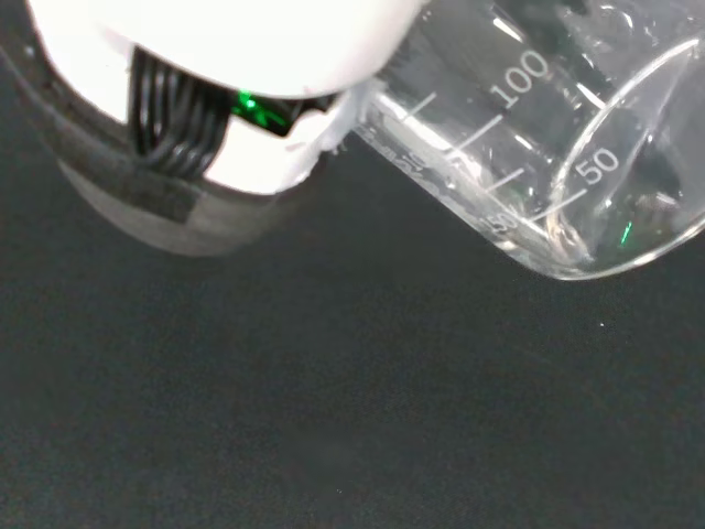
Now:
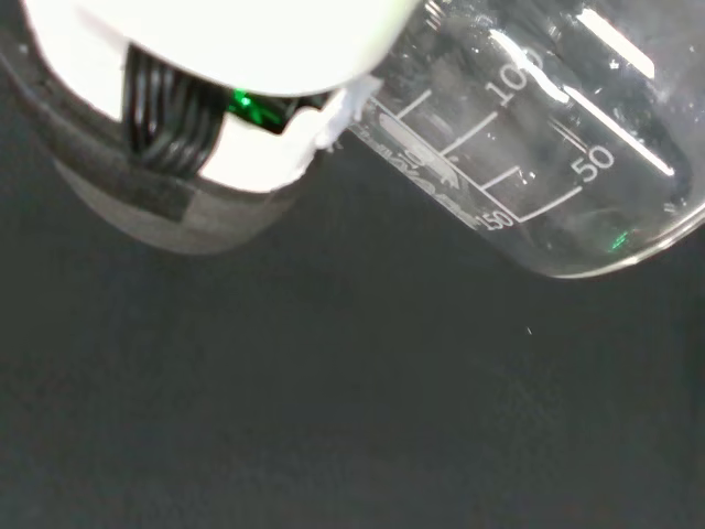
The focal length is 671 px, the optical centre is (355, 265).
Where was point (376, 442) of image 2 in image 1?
[432, 438]
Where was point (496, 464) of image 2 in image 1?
[575, 472]
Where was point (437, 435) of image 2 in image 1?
[504, 435]
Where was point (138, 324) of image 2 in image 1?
[179, 302]
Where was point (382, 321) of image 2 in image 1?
[441, 304]
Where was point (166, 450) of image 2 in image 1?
[204, 434]
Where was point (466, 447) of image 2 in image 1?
[539, 450]
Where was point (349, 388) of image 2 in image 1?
[402, 377]
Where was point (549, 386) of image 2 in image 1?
[642, 384]
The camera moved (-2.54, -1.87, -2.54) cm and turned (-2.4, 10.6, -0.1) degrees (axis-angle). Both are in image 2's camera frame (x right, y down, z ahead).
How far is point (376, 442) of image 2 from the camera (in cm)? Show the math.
Match in image 1: (432, 438)
Lens distortion: small
With the camera's turn undone = (432, 438) rotated by (2.4, -10.6, 0.1) degrees = (307, 408)
Parallax in x = 307 - 376 = -69 px
Pixels from centre = 307 - 355 = -48 px
Depth = (focal length * move right - pixels from centre * move ahead) / parallax = (671 * (-2.54) - (-48) * (-2.54)) / (-69) = (-1704.34 - 121.92) / (-69) = -1826.26 / (-69) = 26.5 cm
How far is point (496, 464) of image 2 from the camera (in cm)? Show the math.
Match in image 1: (575, 472)
Lens distortion: small
With the camera's turn undone = (575, 472) rotated by (2.4, -10.6, 0.1) degrees = (442, 434)
Parallax in x = 442 - 496 = -54 px
Pixels from centre = 442 - 355 = 87 px
Depth = (focal length * move right - pixels from centre * move ahead) / parallax = (671 * (-2.54) - 87 * (-2.54)) / (-54) = (-1704.34 - (-220.98)) / (-54) = -1483.36 / (-54) = 27.5 cm
